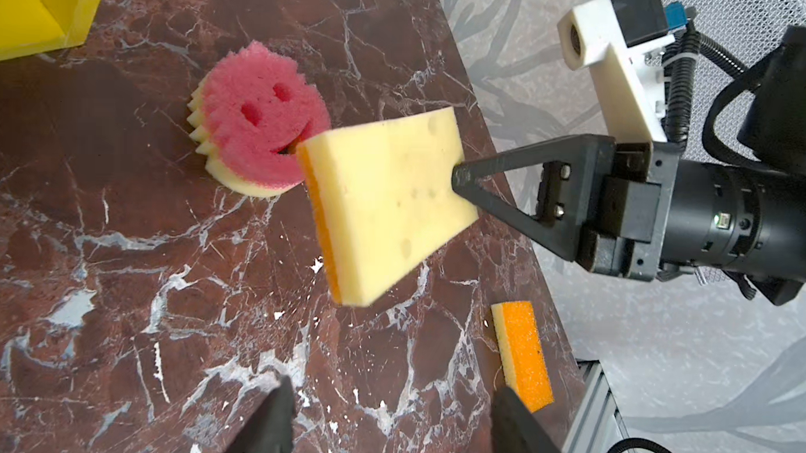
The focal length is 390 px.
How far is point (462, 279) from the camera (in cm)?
46.0
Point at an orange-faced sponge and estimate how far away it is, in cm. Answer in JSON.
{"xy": [516, 325], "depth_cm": 47.5}
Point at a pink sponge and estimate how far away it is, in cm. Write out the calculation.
Location: (256, 107)
Endpoints: (223, 183), (288, 58)
Size in the image = √((288 - 223)² + (183 - 58)²) = 141 px
Real size ≈ 10.7 cm
Depth = focal length · real size / size in the image = 390 · 10.7 / 141 = 29.6 cm
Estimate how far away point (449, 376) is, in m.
0.394
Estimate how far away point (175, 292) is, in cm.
24.2
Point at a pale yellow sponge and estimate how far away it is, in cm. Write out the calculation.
Location: (388, 207)
Endpoints: (373, 122), (409, 271)
Size in the image = √((409 - 373)² + (271 - 122)²) = 153 px
Real size ≈ 7.6 cm
Depth = focal length · real size / size in the image = 390 · 7.6 / 153 = 19.4 cm
